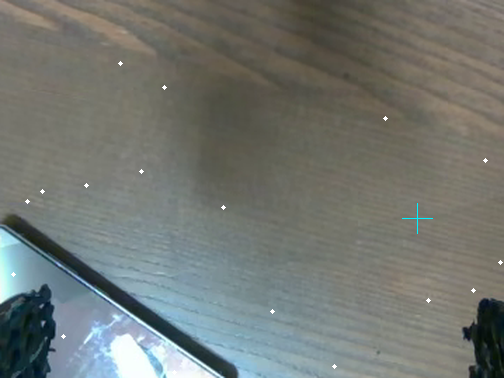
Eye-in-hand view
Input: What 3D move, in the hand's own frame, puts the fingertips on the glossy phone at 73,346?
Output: 4 inches to the left, 5 inches down and 4 inches forward from the fingertips.
